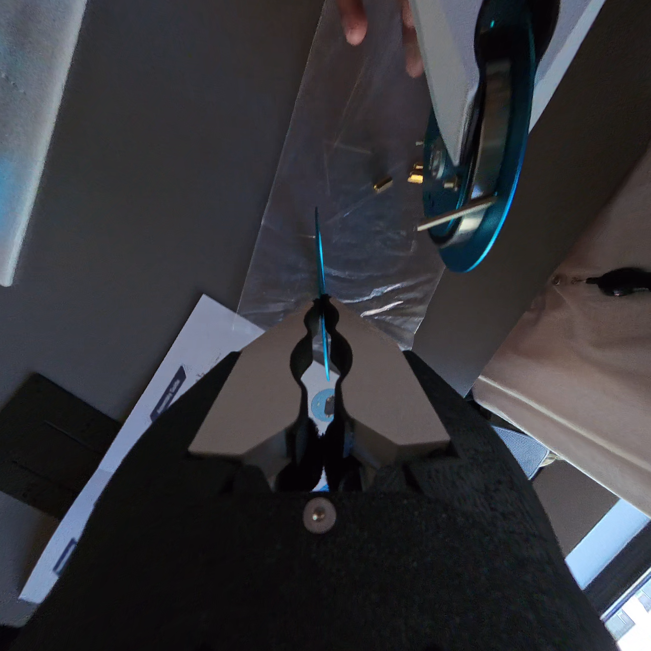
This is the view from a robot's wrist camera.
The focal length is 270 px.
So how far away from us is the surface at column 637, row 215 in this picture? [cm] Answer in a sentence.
The range from the camera to the surface at column 637, row 215 is 24.4 cm.

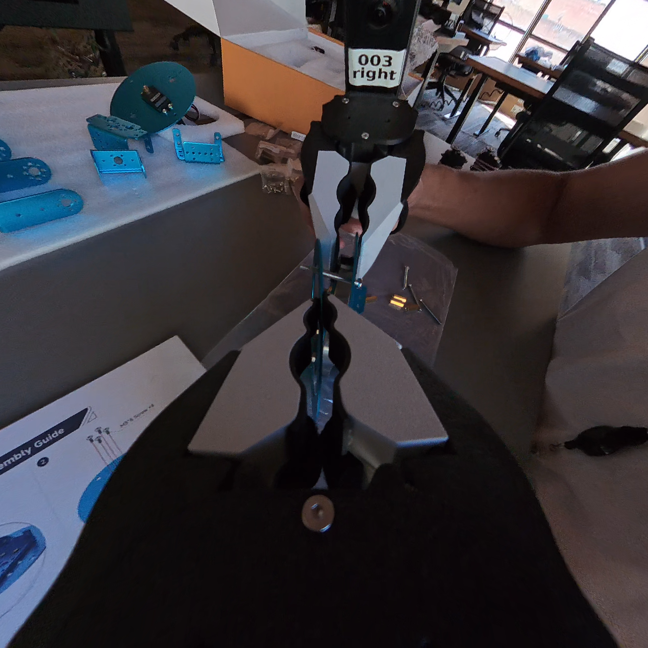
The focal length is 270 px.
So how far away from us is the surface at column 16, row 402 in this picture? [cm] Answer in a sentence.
The range from the camera to the surface at column 16, row 402 is 17.3 cm.

